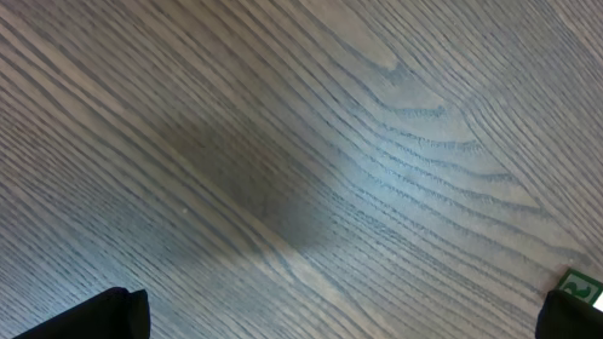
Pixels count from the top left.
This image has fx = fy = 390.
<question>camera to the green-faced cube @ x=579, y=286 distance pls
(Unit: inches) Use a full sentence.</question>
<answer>The camera sees the green-faced cube @ x=579, y=286 at a depth of 9.3 in.</answer>
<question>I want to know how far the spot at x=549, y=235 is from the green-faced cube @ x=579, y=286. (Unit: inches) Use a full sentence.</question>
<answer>The direct distance between the spot at x=549, y=235 and the green-faced cube @ x=579, y=286 works out to 1.4 in.</answer>
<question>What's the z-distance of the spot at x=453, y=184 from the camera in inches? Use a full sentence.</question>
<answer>In this image, the depth of the spot at x=453, y=184 is roughly 9.4 in.</answer>
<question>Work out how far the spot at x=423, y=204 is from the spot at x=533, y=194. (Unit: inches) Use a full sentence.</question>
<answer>A string stretched from the spot at x=423, y=204 to the spot at x=533, y=194 would measure 3.0 in.</answer>
